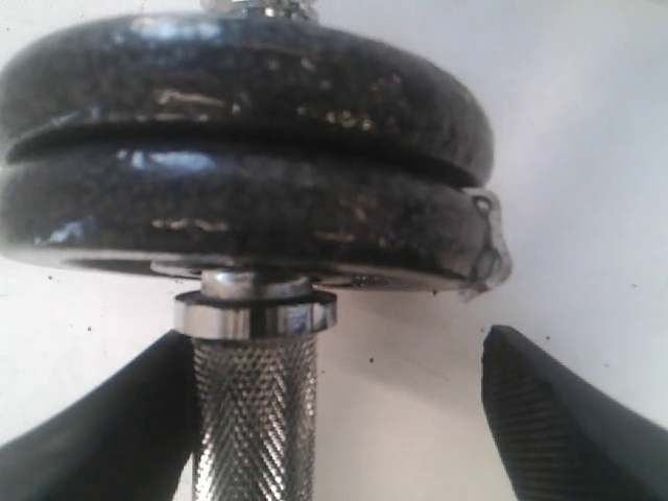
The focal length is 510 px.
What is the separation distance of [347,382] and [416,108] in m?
0.103

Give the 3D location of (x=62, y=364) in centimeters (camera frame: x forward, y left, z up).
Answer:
(16.5, 8.6, -4.4)

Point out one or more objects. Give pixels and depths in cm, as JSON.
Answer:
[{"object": "inner black disc", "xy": [240, 204], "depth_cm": 5.6}, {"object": "small round black cast-iron plate", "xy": [252, 95], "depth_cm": 5.8}]

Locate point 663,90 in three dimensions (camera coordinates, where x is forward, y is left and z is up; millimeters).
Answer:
(132, -84, 35)

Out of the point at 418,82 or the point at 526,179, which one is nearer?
the point at 418,82

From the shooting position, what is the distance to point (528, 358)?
0.098 m

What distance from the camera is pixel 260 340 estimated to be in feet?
0.271

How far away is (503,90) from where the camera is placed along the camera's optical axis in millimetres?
140

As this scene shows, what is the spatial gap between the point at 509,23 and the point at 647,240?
0.221 feet

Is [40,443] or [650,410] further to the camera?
[650,410]

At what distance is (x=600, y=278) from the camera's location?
0.436 ft

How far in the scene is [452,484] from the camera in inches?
5.61

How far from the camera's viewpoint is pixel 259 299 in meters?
0.082

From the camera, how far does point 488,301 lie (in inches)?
5.49

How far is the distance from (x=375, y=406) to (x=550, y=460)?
0.220 feet

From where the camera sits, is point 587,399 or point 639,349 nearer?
point 587,399

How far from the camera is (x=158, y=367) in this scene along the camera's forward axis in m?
0.097

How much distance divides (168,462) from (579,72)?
13.4cm
